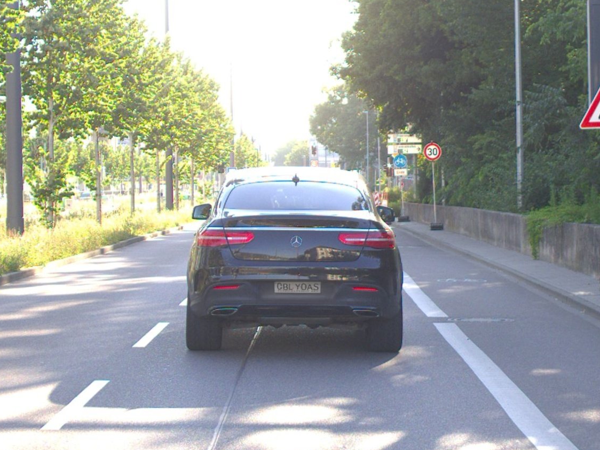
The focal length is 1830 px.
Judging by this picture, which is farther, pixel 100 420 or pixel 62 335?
pixel 62 335

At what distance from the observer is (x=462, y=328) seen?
67.3ft

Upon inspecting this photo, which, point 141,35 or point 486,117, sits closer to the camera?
point 141,35

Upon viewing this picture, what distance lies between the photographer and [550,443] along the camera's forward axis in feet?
37.6

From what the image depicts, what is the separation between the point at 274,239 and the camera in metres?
15.7

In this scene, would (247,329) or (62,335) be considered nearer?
(247,329)

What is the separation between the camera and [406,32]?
64.0 meters

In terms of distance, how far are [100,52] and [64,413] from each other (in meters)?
30.7

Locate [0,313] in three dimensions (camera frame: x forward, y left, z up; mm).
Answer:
(22277, 3641, -1064)

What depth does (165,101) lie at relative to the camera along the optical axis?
204ft

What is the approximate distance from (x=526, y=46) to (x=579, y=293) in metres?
24.6

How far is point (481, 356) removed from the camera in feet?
56.3

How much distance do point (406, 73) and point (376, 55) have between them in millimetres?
9699

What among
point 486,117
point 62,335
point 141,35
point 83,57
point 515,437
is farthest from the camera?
point 486,117

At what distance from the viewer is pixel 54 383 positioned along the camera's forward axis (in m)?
14.6

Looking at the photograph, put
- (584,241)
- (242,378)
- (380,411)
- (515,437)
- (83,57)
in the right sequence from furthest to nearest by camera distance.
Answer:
(83,57)
(584,241)
(242,378)
(380,411)
(515,437)

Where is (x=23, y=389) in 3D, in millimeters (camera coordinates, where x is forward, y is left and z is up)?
(14262, 2152, -1276)

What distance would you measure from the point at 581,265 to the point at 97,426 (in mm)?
20359

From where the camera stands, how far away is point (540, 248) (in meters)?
37.4

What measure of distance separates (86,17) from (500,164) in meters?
18.5

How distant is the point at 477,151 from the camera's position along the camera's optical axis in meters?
62.2

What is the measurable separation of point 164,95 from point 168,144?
10.8 m

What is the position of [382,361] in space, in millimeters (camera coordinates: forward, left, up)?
(16625, -752, -1231)
